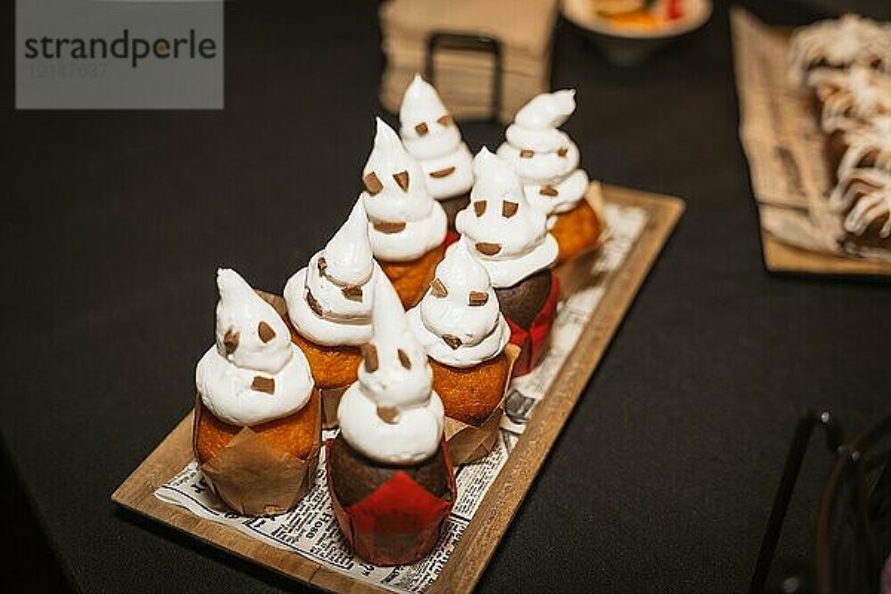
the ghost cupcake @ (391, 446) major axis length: 0.134m
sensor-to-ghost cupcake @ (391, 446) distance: 0.738m
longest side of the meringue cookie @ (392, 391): 0.087m
